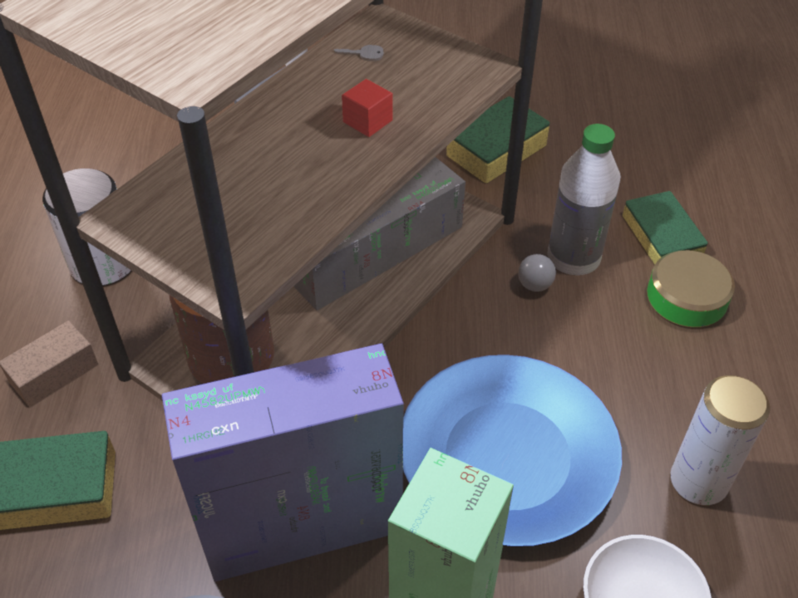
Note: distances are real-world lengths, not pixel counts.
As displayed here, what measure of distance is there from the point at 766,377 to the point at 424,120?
430 millimetres

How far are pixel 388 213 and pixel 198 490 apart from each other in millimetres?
393

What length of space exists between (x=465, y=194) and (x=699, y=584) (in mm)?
510

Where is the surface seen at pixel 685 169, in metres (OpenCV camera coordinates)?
(0.348, -0.158, 1.159)

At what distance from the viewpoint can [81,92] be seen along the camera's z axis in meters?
1.255

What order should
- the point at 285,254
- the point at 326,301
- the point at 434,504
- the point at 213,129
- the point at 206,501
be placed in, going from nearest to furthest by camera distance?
the point at 434,504
the point at 206,501
the point at 285,254
the point at 213,129
the point at 326,301

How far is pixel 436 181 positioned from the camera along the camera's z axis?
3.353ft

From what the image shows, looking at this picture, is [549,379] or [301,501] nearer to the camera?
[301,501]

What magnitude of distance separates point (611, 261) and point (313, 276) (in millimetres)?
339

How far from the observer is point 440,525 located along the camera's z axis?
24.67 inches

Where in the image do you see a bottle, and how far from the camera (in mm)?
(584, 203), 965 mm

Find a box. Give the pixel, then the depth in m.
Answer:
[289,458], 0.704 m

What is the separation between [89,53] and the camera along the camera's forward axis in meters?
0.607

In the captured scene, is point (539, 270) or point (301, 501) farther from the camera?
point (539, 270)

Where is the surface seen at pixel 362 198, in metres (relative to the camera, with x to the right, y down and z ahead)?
(-0.031, -0.085, 0.813)

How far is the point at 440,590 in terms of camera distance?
66.8 cm

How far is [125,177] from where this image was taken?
114.8 centimetres

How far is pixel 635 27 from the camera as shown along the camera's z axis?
1354 millimetres

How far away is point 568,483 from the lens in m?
0.871
